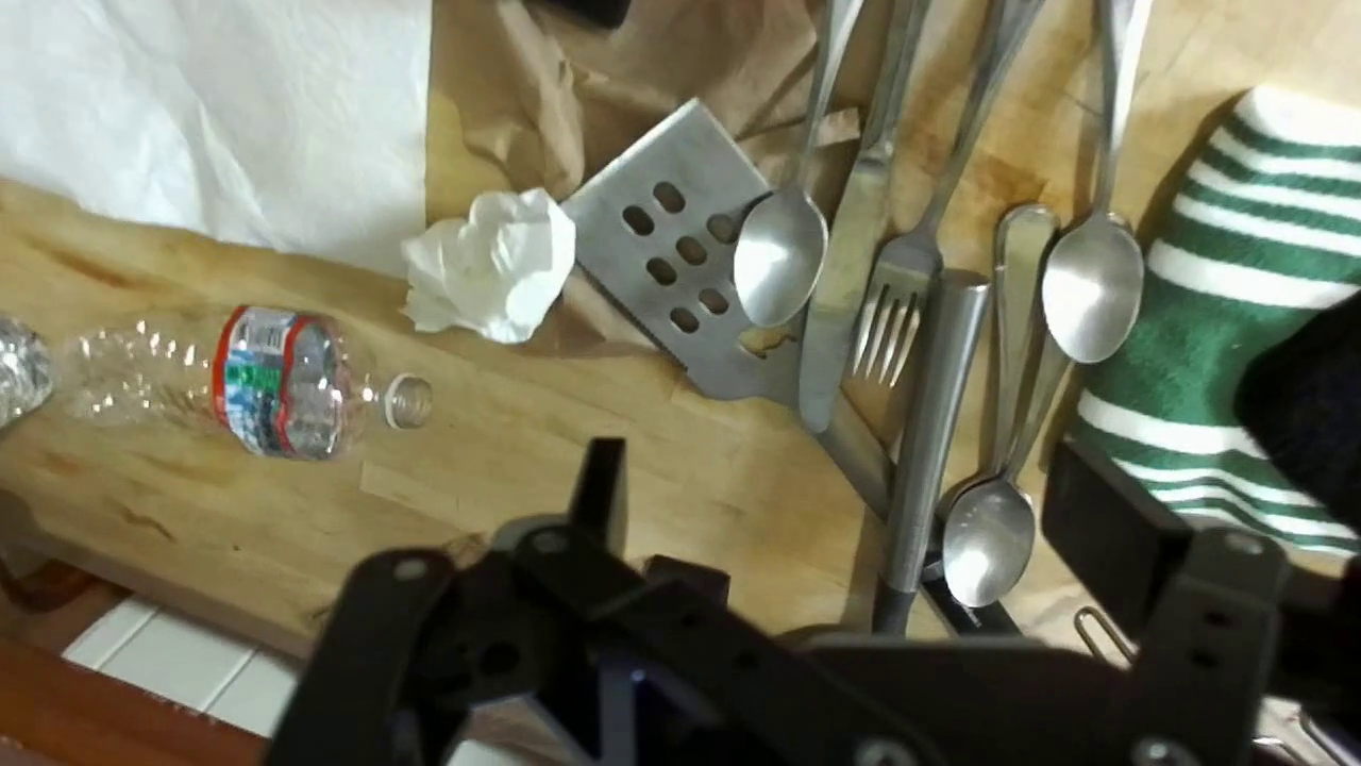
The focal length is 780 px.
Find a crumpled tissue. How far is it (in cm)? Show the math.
Location: (494, 267)
Edges: (489, 192), (489, 339)
Apparent size = 339 - 192 = 147 px
Actual size ~ 6.6 cm
Depth = focal length * actual size / apparent size = 780 * 6.6 / 147 = 35.0 cm
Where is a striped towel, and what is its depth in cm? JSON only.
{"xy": [1223, 298], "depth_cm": 29.1}
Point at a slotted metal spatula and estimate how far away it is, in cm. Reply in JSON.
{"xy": [686, 281], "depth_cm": 34.4}
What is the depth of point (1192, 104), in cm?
28.0
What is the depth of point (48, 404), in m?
0.475
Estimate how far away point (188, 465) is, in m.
0.475
